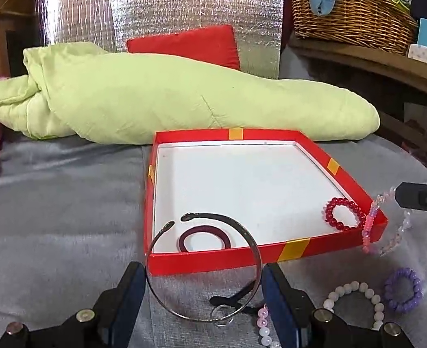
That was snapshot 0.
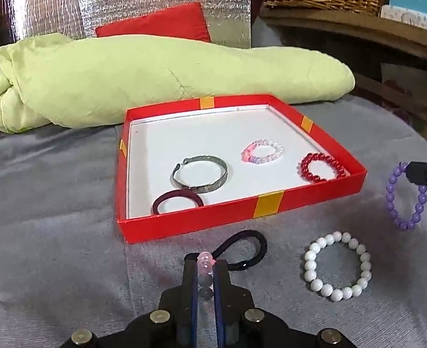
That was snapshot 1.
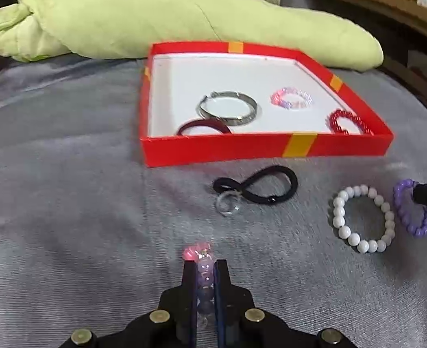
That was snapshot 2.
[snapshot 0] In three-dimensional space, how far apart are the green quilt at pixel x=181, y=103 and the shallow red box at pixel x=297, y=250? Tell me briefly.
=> Best guess: 30.1 centimeters.
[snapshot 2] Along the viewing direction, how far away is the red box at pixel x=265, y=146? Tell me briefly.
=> Approximately 21.0 centimeters.
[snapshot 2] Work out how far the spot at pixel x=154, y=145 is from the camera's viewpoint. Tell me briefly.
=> 19.1 centimeters from the camera.
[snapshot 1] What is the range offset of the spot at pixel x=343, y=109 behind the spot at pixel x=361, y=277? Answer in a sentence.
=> That's about 32.5 centimeters.
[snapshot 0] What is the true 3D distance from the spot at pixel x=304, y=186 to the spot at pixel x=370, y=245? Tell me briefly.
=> Roughly 12.5 centimeters.
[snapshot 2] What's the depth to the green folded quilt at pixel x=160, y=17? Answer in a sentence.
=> It's 34.4 centimeters away.
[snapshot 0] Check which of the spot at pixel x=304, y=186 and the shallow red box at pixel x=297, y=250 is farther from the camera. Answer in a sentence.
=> The spot at pixel x=304, y=186 is farther.
